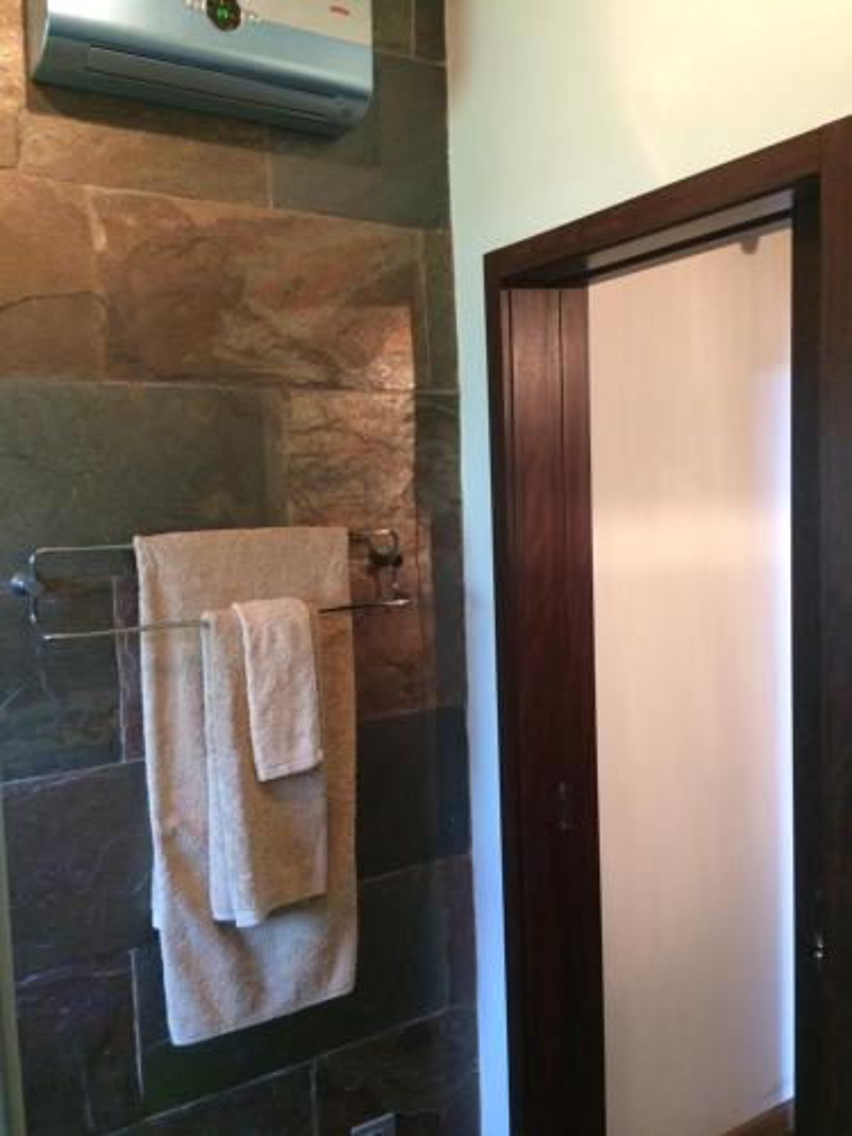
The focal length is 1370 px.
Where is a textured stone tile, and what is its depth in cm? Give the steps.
Pixel: (330, 1025)
Edge pixels: (144, 1082), (450, 928)
Size in pixels = √((450 - 144)² + (1082 - 928)²) = 343 px
Physical size ≈ 57.1 cm
Depth = focal length · physical size / size in pixels = 1370 · 57.1 / 343 = 228.1 cm
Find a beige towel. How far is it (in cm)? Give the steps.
Pixel: (178, 780)
Edge pixels: (232, 530), (246, 1025)
Size in pixels = √((246 - 232)² + (1025 - 530)²) = 495 px
Physical size ≈ 74.1 cm
Depth = focal length · physical size / size in pixels = 1370 · 74.1 / 495 = 205.1 cm
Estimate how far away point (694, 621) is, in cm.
261.4
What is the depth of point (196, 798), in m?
2.044
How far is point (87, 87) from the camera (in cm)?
196.9
